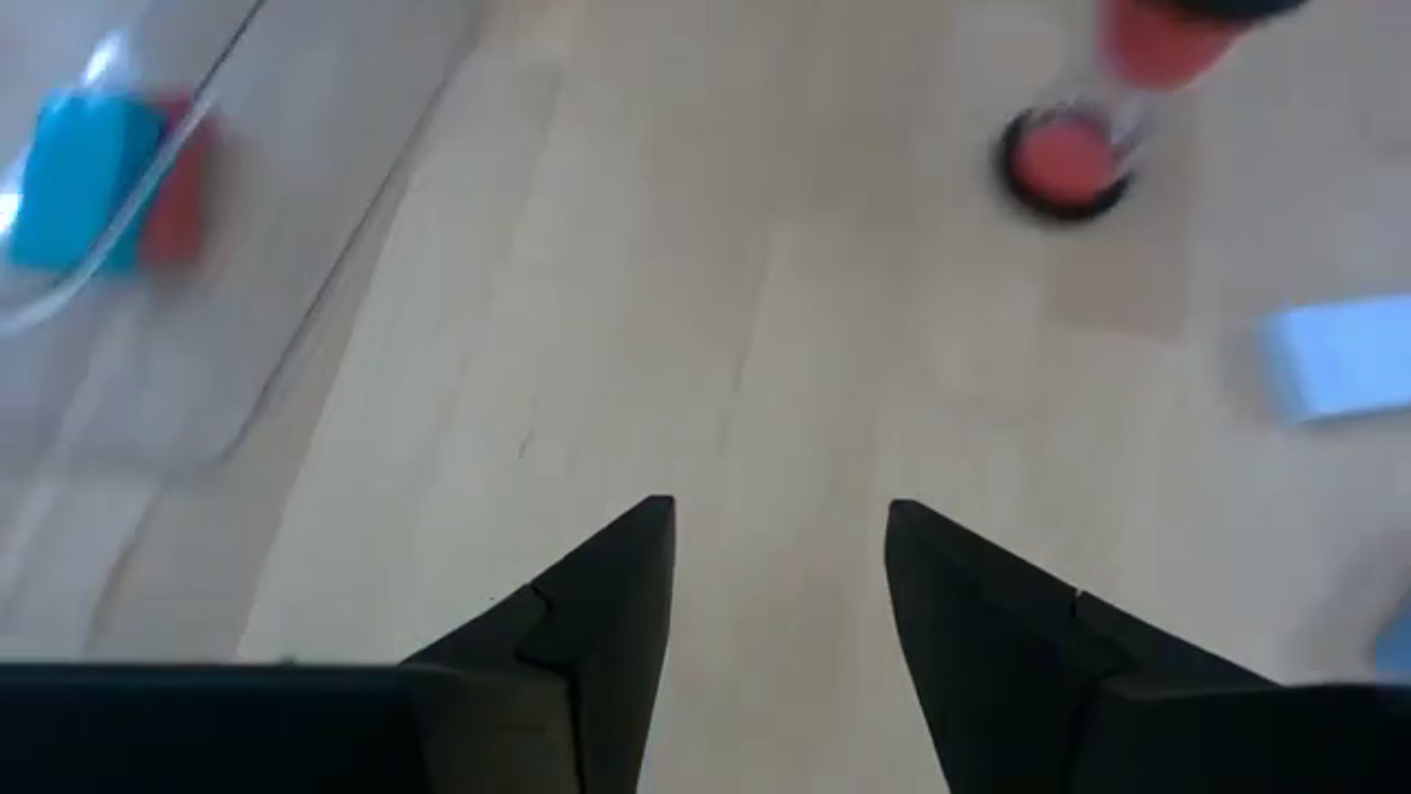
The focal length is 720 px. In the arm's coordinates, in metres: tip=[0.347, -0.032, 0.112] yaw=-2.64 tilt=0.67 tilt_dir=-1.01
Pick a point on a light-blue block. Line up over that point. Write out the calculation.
Light-blue block: pixel (1334, 342)
Where the gripper would land: (762, 585)
Gap right in the image: about 0.176 m
Gap up in the image: about 0.069 m
Image right, in the arm's axes = (cos(yaw), sin(yaw)) = (cos(-2.64), sin(-2.64)) = (-0.877, -0.481)
Image up, in the arm's axes = (-sin(yaw), cos(yaw)) = (0.481, -0.877)
Move = gap right * image right + gap up * image up = 0.176 * (-0.877, -0.481) + 0.069 * (0.481, -0.877) = (-0.121, -0.145) m
Target = tip + move = (0.347, -0.032) + (-0.121, -0.145) = (0.226, -0.177) m
Distance to move = sqrt((-0.121)^2 + (-0.145)^2) = 0.189 m
Already lined up (within 0.02 m)? 0.189 >= 0.02, so no
